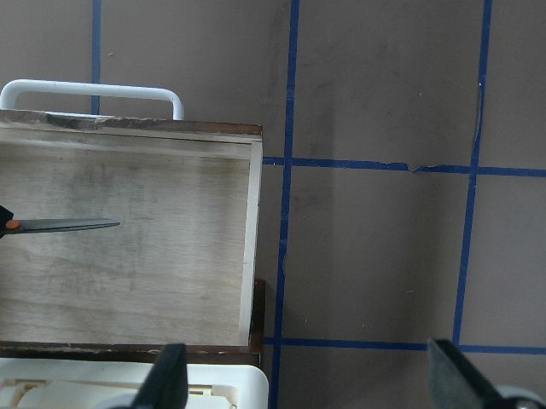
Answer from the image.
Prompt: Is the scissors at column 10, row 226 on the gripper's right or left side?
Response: left

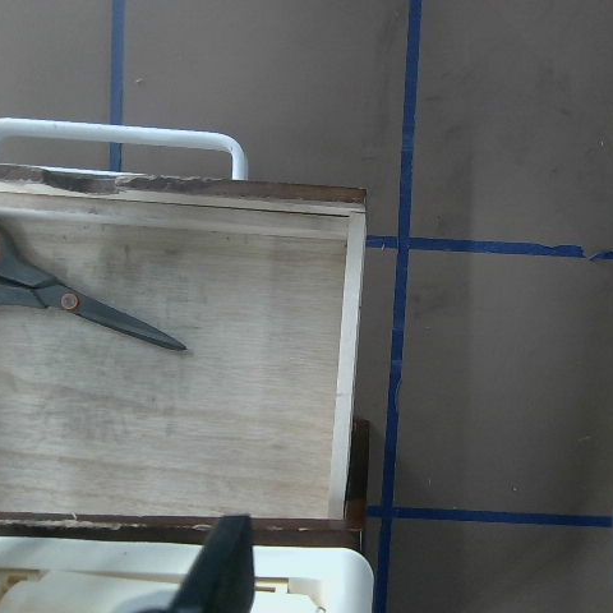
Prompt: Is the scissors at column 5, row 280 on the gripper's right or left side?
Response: left

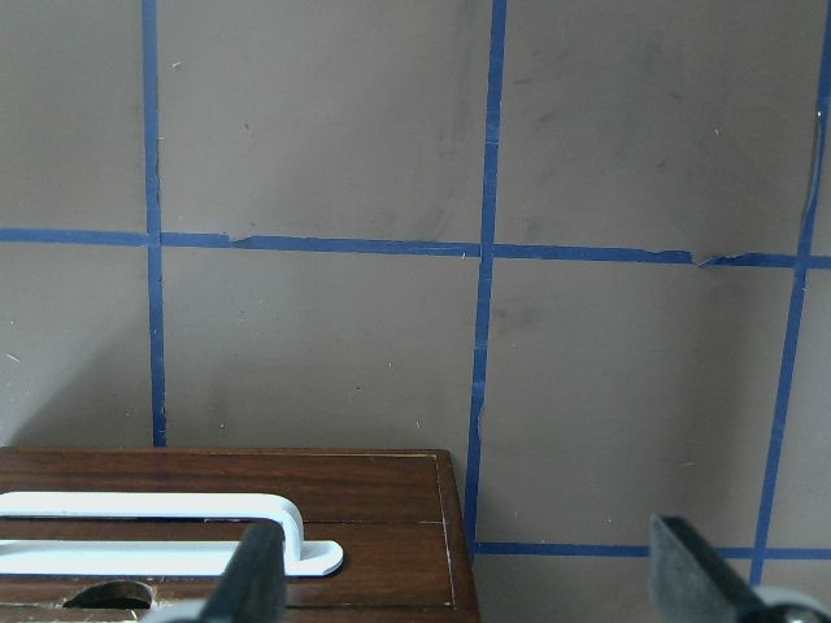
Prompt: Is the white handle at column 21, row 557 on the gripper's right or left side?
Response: left

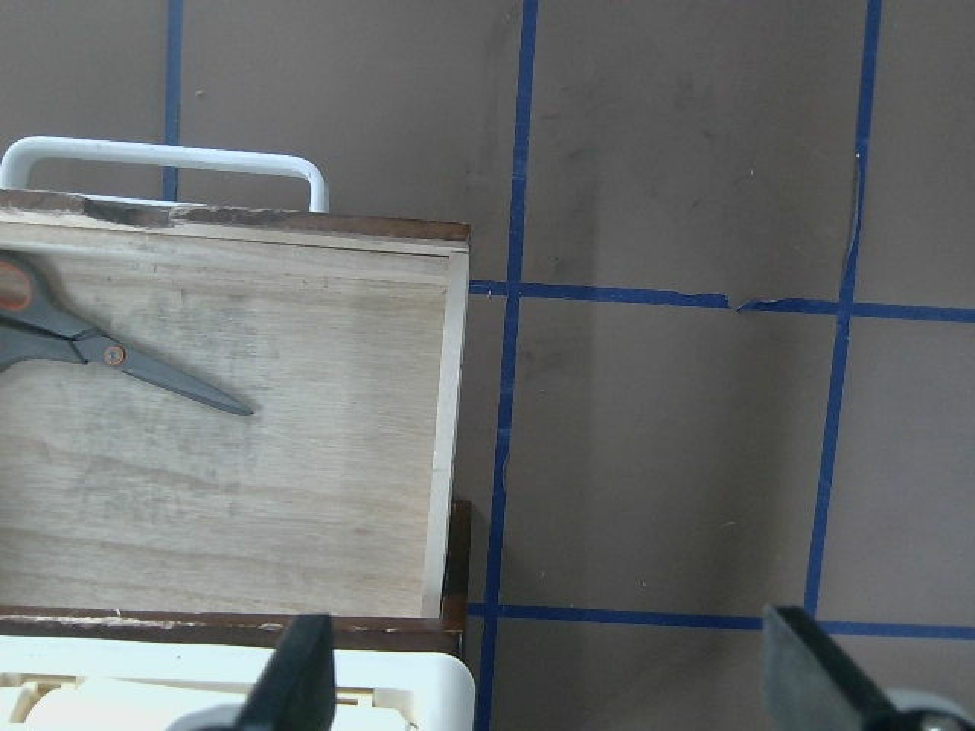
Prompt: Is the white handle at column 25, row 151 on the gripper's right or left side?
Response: left

